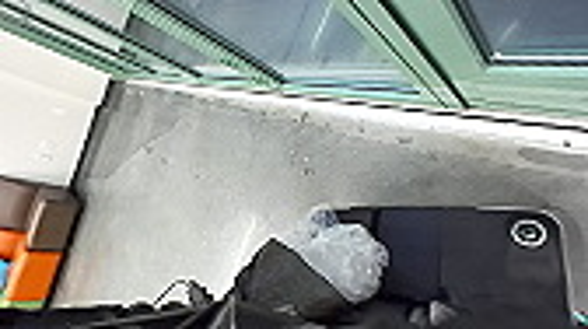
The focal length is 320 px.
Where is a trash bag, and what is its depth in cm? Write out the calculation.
Location: (334, 246)
Opposite edges: (309, 222), (380, 285)
Size in the image = √((380 − 309)² + (285 − 222)²) = 95 px
Actual size ≈ 23.4 cm
Depth = focal length × actual size / size in the image = 320 × 23.4 / 95 = 78.8 cm
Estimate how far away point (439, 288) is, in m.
0.705
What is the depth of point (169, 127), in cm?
262.9
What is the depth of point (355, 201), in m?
1.251
